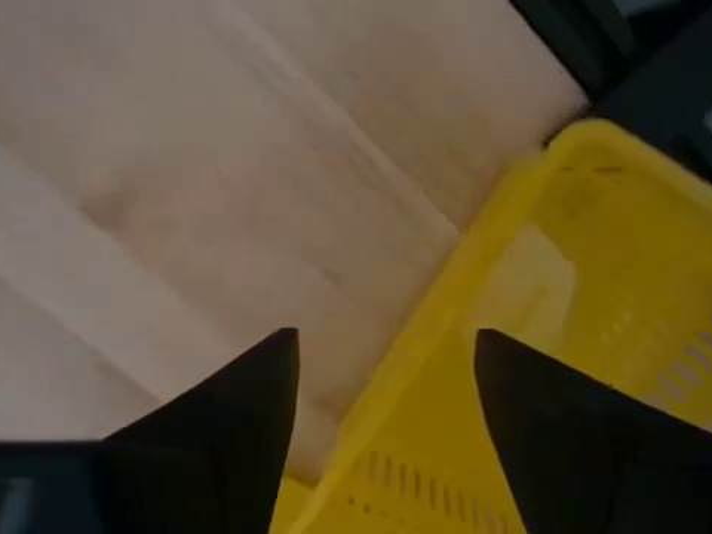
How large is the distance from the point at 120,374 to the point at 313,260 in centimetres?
10.4

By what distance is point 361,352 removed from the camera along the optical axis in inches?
8.05

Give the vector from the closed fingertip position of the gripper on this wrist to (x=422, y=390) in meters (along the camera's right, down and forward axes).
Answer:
(0.019, 0.033, 0.098)

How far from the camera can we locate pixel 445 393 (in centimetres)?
20.8

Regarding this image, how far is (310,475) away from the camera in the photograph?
227 mm

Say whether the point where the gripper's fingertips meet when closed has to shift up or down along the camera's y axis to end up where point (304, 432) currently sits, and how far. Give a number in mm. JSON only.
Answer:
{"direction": "down", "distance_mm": 56}

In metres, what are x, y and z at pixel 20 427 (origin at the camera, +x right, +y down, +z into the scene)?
(-0.160, 0.077, 0.225)

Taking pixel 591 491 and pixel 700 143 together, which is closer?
pixel 591 491

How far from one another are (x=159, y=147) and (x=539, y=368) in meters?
0.156

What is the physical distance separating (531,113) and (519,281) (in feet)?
0.209

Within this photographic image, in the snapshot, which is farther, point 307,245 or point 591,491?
point 307,245

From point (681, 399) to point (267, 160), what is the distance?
200 millimetres

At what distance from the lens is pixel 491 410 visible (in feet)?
0.318

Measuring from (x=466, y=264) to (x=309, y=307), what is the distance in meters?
0.066

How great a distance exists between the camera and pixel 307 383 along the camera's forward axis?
0.210 metres

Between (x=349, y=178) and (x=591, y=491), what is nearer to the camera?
(x=591, y=491)

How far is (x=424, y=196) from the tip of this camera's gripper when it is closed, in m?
0.088

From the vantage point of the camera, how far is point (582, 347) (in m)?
0.200

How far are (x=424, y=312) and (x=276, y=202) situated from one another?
2.86 inches

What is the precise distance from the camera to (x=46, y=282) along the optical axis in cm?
20.0

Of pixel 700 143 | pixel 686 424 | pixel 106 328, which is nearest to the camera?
pixel 686 424

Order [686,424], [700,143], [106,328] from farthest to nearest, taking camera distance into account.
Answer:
[106,328] > [700,143] > [686,424]

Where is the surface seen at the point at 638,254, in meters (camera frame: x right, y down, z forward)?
(0.110, -0.005, 0.187)

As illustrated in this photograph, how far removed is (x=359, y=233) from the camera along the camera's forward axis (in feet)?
0.617

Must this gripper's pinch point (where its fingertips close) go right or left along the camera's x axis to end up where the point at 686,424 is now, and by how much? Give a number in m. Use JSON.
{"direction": "right", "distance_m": 0.036}

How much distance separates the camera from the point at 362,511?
22.1cm

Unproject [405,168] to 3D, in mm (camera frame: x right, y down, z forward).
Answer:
(18, -37, 179)
